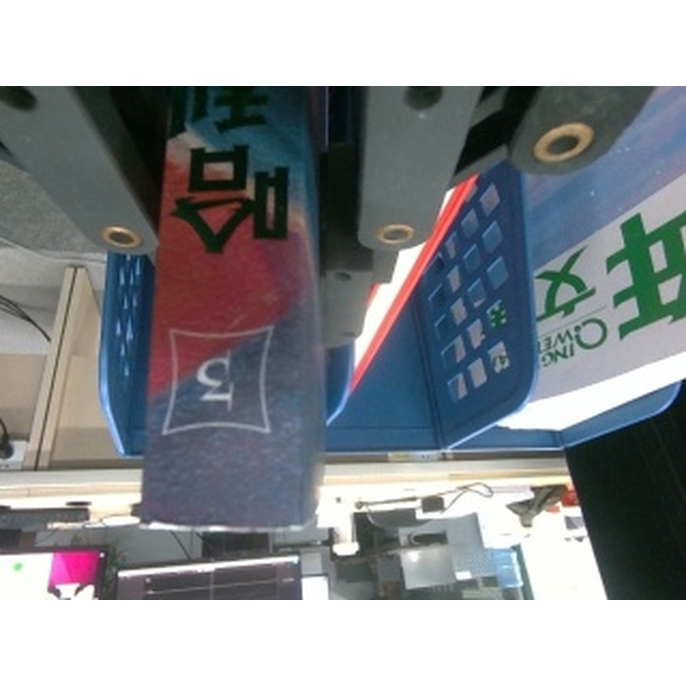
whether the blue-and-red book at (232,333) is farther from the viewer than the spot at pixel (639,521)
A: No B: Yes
A: No
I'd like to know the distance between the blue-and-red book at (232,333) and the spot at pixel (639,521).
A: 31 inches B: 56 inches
B: 56 inches
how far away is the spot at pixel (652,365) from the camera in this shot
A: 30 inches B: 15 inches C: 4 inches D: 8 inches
D: 8 inches
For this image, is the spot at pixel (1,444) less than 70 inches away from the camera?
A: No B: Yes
B: Yes
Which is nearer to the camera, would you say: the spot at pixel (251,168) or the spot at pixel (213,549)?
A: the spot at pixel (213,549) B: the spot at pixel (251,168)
B: the spot at pixel (251,168)
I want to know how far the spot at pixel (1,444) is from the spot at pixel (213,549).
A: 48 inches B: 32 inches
B: 32 inches
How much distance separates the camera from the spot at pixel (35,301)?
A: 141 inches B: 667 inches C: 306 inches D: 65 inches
D: 65 inches
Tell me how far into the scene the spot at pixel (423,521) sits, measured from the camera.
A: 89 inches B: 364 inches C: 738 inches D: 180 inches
A: 89 inches
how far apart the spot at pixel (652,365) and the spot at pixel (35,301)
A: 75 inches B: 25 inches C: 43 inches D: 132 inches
A: 75 inches
